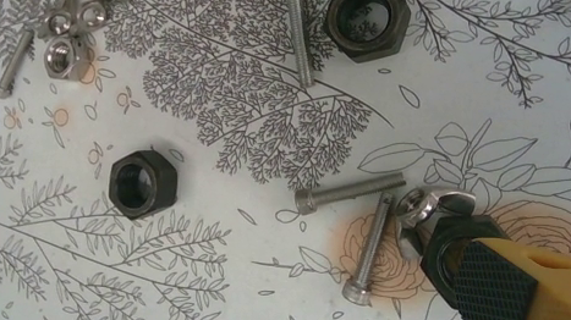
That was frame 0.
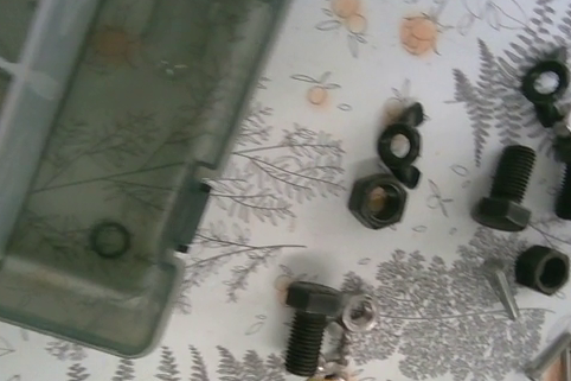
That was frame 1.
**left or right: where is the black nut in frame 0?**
left

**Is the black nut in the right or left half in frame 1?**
right

